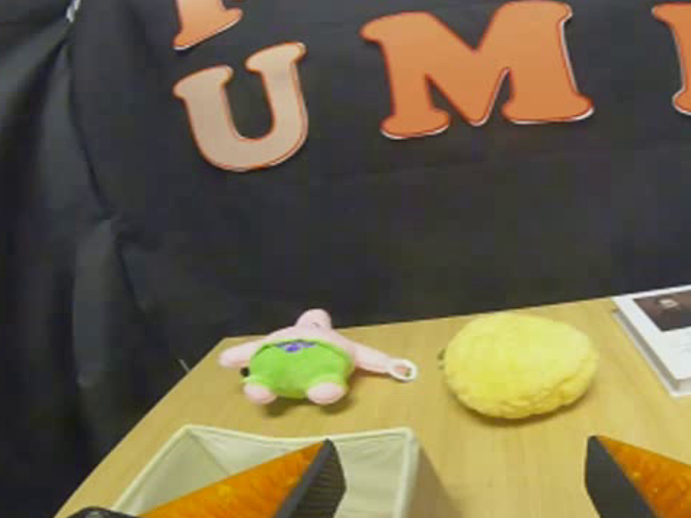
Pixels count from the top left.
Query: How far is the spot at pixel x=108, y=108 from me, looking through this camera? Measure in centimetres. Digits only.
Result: 72.7
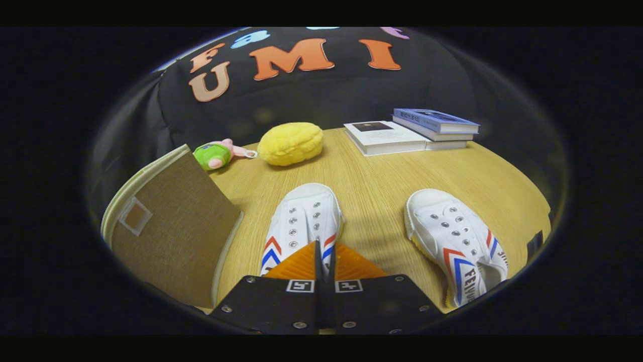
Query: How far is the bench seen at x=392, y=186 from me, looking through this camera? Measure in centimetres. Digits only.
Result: 19.0
